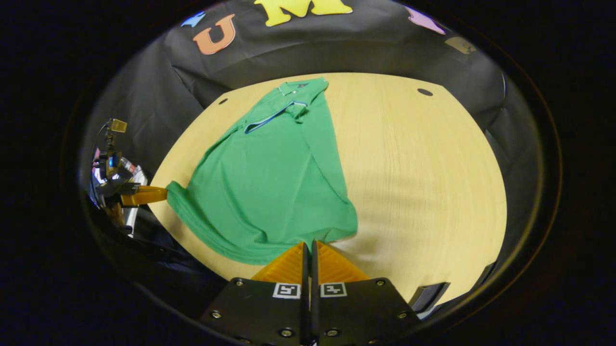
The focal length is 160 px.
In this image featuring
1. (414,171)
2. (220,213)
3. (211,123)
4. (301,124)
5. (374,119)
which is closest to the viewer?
(414,171)

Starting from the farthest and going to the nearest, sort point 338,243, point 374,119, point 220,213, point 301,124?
point 301,124 → point 374,119 → point 220,213 → point 338,243

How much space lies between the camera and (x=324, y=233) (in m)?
0.177

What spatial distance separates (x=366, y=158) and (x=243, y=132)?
29.4cm

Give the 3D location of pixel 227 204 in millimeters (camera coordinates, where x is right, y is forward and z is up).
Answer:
(-146, 246, -56)

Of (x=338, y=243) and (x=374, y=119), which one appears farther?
(x=374, y=119)

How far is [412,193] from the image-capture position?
0.591ft

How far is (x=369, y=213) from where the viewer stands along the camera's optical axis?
184 mm

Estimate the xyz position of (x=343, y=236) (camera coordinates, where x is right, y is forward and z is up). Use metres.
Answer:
(0.043, 0.173, -0.082)

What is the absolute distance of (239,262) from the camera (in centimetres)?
18.5

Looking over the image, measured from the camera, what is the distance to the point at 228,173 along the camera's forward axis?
287mm

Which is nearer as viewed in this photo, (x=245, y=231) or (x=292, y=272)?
(x=292, y=272)

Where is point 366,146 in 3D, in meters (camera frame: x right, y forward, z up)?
(0.096, 0.241, 0.057)

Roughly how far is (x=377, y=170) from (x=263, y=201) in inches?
7.15

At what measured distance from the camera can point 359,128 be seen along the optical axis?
26.8 cm

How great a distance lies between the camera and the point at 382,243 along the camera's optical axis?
159mm

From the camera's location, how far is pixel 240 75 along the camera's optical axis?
0.565 m

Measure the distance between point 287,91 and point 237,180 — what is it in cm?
36.3

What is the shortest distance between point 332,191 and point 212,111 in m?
0.678

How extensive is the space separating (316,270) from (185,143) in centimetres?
64.9

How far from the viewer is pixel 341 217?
0.189 m

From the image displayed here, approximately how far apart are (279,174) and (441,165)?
276 mm

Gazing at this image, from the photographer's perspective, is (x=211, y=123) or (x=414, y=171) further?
(x=211, y=123)
